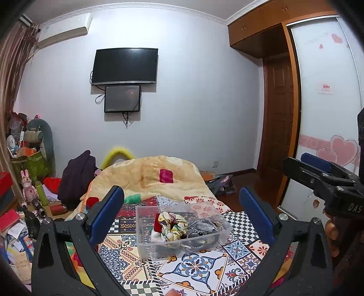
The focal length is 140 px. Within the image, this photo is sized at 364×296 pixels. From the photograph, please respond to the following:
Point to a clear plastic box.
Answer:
(221, 230)

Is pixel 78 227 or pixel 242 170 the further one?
pixel 242 170

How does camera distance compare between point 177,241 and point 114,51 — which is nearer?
point 177,241

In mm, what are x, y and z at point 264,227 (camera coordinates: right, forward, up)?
(52, 67, -51)

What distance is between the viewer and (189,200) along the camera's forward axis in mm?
679

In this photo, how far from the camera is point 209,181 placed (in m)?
1.544

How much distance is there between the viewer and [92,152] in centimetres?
138.8

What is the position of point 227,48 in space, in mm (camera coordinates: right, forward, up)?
(667, 1621, 1463)

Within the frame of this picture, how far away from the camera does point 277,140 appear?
1.750 m

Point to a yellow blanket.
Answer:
(154,175)

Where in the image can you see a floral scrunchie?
(170, 224)

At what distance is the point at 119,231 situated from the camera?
348 mm

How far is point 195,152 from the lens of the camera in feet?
6.003

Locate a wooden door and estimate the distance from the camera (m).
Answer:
(276, 128), 1.759 m

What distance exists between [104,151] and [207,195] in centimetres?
126.5

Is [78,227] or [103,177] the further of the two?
[103,177]

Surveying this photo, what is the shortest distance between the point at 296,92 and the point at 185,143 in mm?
1389

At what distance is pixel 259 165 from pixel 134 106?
2138 mm

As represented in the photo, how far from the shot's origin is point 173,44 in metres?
1.394

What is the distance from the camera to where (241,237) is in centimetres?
35.8

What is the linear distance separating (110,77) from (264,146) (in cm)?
238.8
